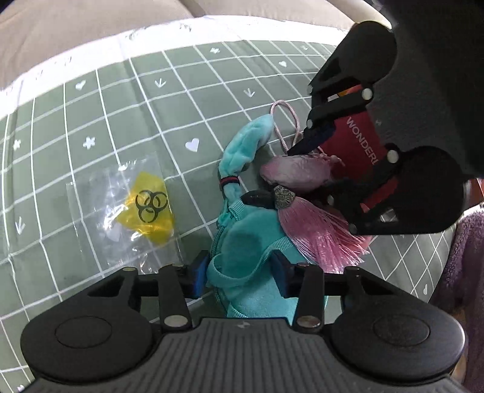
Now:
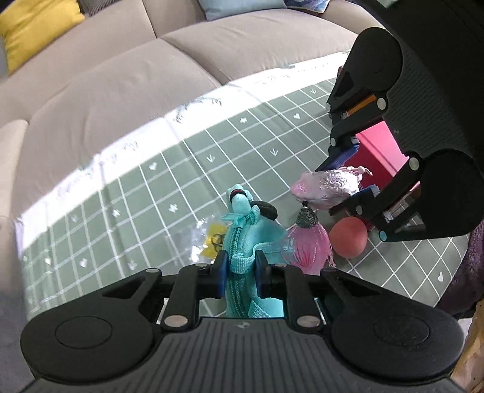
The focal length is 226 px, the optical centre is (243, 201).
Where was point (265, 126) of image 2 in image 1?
[242, 62]
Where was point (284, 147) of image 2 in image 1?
[263, 90]
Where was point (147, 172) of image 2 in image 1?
[70, 92]
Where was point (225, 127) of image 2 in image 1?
[189, 53]
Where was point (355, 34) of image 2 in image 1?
[353, 21]
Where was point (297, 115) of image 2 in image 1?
[283, 63]
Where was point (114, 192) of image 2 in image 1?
[23, 117]
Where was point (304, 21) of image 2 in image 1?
out of view
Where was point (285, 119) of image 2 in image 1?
[269, 62]
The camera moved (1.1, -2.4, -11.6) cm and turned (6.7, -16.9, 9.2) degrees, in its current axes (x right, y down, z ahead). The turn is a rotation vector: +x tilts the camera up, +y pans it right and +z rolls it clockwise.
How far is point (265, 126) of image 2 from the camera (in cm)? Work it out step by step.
Same point in image 1: (242, 62)
Lens distortion: too large to triangulate
Depth ≈ 39.6 cm
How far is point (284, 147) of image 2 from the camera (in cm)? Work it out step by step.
Same point in image 1: (263, 90)
Lens distortion: too large to triangulate
Depth ≈ 36.9 cm
